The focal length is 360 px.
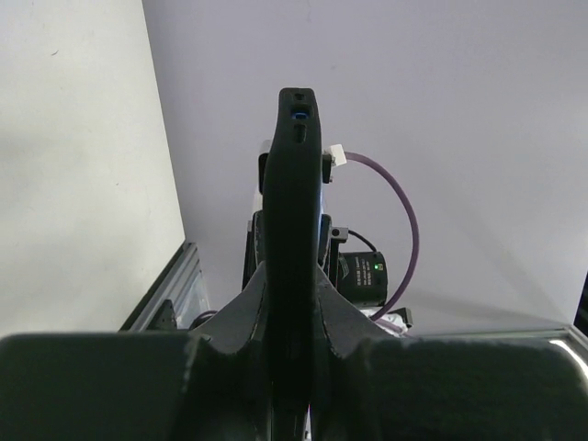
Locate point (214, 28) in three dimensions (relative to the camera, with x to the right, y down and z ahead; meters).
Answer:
(-0.148, -0.360, 0.650)

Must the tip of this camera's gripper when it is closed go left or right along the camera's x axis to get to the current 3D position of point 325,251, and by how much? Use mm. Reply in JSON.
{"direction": "right", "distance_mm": 23}

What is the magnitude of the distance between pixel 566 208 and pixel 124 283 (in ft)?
2.92

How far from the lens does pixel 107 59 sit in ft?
1.60

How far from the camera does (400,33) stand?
65.1 cm

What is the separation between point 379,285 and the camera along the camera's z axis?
346 mm

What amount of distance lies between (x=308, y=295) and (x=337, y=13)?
0.68m

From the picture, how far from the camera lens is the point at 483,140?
0.73 meters

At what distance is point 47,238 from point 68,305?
0.260 ft

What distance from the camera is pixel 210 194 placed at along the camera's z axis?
785mm

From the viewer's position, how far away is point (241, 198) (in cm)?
79.0

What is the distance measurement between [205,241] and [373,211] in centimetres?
38.7

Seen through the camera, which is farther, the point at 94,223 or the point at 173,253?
the point at 173,253

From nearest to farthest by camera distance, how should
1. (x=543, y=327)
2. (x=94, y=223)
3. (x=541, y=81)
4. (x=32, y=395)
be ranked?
1. (x=32, y=395)
2. (x=94, y=223)
3. (x=541, y=81)
4. (x=543, y=327)

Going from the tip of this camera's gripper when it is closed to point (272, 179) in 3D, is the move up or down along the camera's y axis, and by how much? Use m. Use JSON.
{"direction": "up", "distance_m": 0.027}

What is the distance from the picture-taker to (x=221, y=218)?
0.81m

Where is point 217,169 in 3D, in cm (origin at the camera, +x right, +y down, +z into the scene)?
(-16.7, -12.0, 76.2)

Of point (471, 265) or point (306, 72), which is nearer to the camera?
point (306, 72)

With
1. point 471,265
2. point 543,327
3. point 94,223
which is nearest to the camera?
point 94,223

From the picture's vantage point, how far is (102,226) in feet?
1.51

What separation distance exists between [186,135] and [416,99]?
463mm

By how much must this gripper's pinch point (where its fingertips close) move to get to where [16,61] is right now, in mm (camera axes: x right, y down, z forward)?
(-256, -169, 180)

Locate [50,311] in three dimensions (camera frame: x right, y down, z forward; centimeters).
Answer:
(-24.8, 8.6, 35.9)

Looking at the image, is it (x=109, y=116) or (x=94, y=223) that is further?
(x=109, y=116)

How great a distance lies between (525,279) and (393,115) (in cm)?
52.3

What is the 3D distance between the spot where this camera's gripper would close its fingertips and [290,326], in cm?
5.8

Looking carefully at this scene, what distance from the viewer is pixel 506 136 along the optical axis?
2.370 ft
